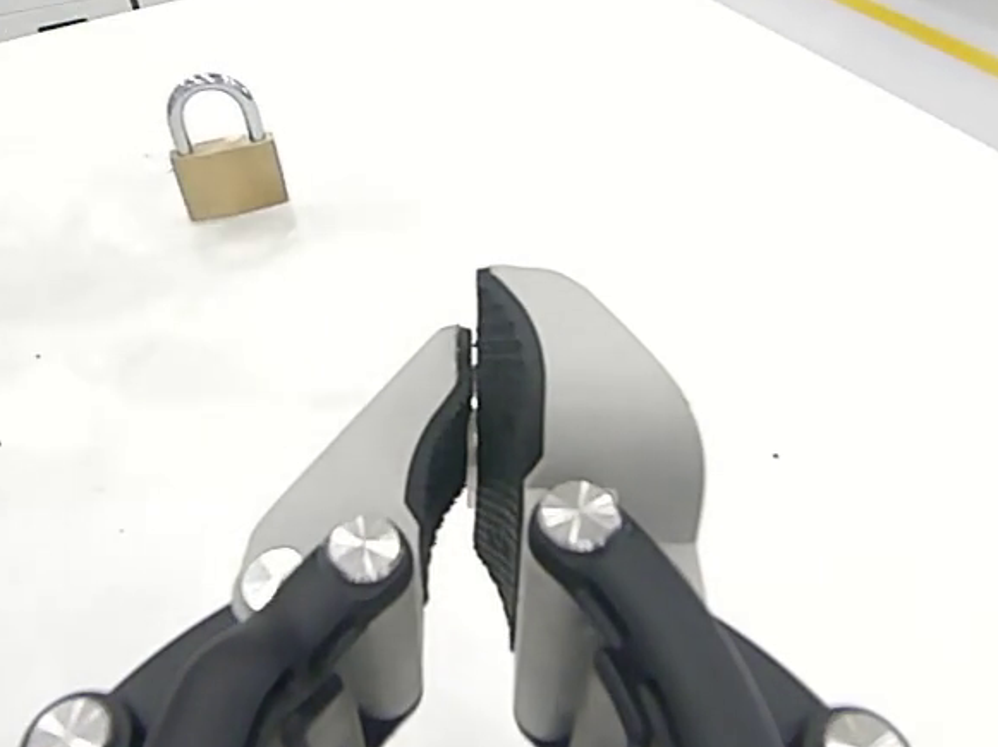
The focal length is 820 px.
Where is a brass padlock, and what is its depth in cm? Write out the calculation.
Pixel: (225, 177)
Edge pixels: (173, 156), (265, 133)
Size in the image = sqrt((265 - 173)^2 + (156 - 133)^2) = 95 px
Actual size: about 4.0 cm
Depth = focal length * actual size / size in the image = 820 * 4.0 / 95 = 34.5 cm
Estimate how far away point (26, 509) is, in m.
0.251
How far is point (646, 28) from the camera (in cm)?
48.2
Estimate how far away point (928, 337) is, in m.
0.279
